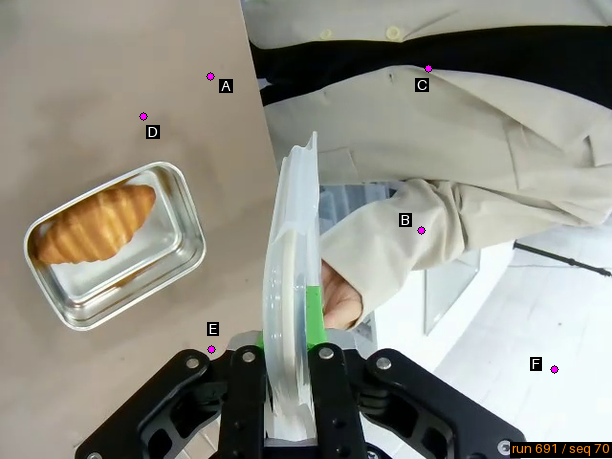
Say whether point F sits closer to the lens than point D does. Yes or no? no
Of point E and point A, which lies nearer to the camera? point A
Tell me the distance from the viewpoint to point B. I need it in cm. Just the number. 38.7
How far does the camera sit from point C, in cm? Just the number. 32.1
